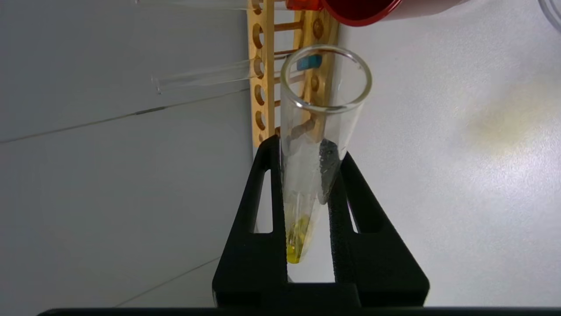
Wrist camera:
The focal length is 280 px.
| pixel [346, 19] vs pixel [437, 167] nearer | Pixel [346, 19] |
| pixel [437, 167] → pixel [346, 19] length | 15.6 centimeters |
| pixel [164, 113] depth | 49.1 centimeters |
| depth reading for pixel [497, 158] | 20.3 centimeters |
| camera-to-pixel [93, 228] distance | 51.0 centimeters |
| distance camera to pixel [523, 30] | 17.2 centimeters |
